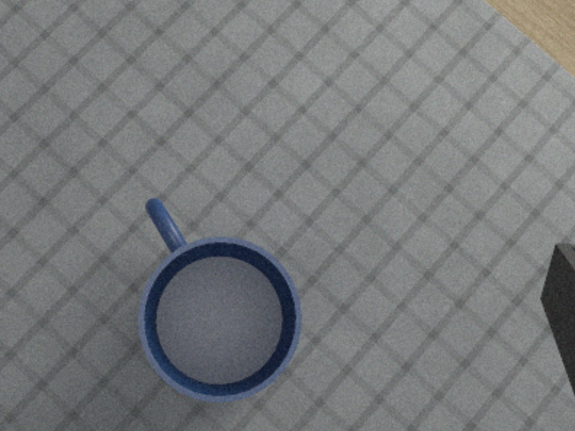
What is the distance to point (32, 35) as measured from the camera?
1.582ft

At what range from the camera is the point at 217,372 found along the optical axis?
459 mm

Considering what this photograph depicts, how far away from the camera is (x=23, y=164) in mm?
470

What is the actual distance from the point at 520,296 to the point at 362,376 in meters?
0.114

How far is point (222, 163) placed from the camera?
0.482 metres

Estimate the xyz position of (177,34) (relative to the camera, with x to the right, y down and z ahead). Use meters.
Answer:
(-0.073, -0.121, 0.492)

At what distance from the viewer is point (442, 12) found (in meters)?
0.512

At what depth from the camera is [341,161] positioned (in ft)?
1.606

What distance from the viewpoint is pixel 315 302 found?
475mm

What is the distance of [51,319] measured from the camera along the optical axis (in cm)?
45.8

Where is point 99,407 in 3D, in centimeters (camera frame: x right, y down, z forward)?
(-11.3, 11.5, 45.3)

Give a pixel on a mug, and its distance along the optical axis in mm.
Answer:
(217, 315), 464 mm
